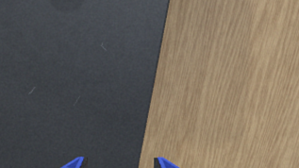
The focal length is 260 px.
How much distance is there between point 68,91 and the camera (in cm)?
26.6

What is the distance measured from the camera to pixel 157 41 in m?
0.26

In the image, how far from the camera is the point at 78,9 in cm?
24.6

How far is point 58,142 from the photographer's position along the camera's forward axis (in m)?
0.28

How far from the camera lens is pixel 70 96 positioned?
0.878 ft

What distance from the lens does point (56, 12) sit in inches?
9.66

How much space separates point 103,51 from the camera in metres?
0.26

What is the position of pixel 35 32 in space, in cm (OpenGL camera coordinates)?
(-11.8, 5.3, -24.9)

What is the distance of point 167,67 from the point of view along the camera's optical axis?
939 mm

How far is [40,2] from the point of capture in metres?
0.24
